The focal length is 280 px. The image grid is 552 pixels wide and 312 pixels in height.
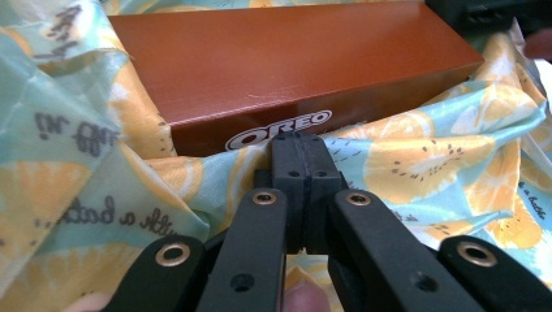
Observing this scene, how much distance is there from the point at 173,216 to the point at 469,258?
0.078m

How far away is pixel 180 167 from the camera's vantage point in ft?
0.295

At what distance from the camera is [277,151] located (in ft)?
0.311

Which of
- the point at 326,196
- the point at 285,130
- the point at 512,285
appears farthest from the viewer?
the point at 285,130

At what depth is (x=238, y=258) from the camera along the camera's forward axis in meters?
0.055

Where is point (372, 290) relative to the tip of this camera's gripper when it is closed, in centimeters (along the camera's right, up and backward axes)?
(0.9, -2.4, 5.7)

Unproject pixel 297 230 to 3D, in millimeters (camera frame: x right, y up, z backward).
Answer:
(6, -22, -85)

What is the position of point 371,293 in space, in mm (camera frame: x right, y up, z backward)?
(19, -27, -55)

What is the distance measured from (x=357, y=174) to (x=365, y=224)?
0.065m

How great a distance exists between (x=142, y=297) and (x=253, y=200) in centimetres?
3.3

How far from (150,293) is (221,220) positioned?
0.051 meters

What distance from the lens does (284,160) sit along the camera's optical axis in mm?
89

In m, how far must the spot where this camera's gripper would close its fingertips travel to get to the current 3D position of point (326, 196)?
0.031

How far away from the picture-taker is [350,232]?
0.064 metres

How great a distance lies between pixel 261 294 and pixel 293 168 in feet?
0.141

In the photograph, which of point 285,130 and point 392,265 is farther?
point 285,130

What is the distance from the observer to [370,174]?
0.424 ft

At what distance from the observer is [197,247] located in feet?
0.204

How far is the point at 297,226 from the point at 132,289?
1.83 inches

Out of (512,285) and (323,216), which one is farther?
(323,216)

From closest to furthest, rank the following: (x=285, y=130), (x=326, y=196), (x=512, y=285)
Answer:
(x=512, y=285), (x=326, y=196), (x=285, y=130)

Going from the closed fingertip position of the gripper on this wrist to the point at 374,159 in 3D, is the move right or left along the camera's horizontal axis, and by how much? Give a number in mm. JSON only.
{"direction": "right", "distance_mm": 33}

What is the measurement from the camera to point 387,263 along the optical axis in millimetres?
53

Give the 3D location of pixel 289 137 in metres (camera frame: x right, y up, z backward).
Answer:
(0.005, 0.007, -0.105)

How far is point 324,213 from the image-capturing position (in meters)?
0.083

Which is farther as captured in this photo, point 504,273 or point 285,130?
point 285,130
